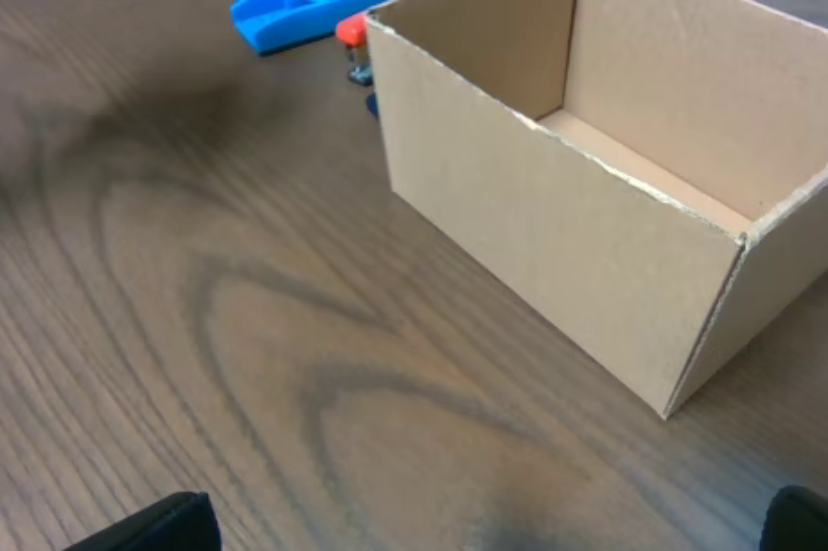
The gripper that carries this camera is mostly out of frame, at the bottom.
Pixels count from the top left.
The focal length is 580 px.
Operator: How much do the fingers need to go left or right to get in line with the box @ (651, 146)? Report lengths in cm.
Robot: right 9.0 cm
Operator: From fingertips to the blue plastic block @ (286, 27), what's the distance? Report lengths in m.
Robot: 0.428 m
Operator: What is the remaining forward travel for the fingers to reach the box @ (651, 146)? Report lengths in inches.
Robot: 10.1 in
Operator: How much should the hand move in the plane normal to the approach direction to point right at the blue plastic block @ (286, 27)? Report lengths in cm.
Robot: left 14.4 cm, then up 9.0 cm
